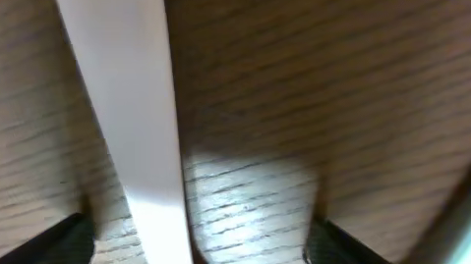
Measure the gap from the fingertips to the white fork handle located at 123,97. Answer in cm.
4.9
